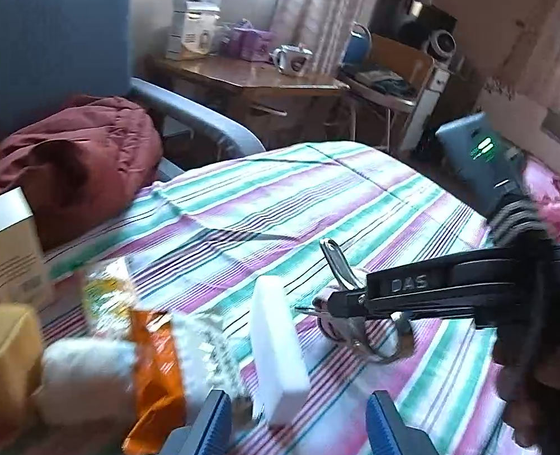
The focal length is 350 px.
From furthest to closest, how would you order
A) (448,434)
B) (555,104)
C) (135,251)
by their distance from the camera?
(555,104)
(135,251)
(448,434)

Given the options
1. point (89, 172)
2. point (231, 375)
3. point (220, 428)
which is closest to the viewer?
point (220, 428)

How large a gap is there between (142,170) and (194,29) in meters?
0.83

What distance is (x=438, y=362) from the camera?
11.35 inches

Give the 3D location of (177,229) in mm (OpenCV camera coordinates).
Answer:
(-111, -1, 364)

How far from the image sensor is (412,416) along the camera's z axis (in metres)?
0.24

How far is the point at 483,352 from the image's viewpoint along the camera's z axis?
12.14 inches

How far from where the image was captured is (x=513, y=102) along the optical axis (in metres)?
2.03

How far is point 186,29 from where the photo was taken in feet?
3.20

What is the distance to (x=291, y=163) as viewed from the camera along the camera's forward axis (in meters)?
0.56

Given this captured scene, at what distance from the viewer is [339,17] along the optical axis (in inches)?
50.75

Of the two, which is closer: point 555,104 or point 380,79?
point 380,79

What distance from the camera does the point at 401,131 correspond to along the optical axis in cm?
200.5

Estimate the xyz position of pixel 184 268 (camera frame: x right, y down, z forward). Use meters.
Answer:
(-0.092, 0.037, 0.324)

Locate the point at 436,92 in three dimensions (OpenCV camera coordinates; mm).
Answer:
(967, -927, 1951)

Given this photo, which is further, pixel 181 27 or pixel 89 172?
pixel 181 27

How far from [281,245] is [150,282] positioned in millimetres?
150

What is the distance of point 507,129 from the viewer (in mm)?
2130

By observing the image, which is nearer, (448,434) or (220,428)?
(220,428)

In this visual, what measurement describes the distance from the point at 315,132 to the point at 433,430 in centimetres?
120.8

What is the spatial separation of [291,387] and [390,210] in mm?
378

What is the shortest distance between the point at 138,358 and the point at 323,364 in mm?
150

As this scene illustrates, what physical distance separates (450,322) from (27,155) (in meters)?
0.46
